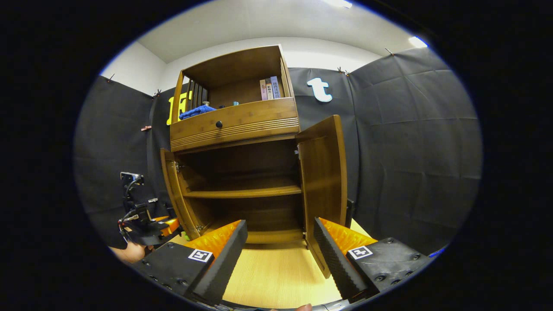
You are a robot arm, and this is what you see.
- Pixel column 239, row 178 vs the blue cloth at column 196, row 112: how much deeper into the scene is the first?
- About 34.3 centimeters
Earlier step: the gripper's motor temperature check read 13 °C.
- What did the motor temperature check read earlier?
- 13 °C
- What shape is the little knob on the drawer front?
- The knob looks round.
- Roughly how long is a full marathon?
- A full marathon is about 42.2 kilometres long.
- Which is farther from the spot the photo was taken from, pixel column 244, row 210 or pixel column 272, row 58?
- Pixel column 244, row 210
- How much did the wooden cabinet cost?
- I can't tell the cabinet's price from a photo.
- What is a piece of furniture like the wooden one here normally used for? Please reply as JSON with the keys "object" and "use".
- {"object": "wooden cabinet", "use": "storing and organising household items"}
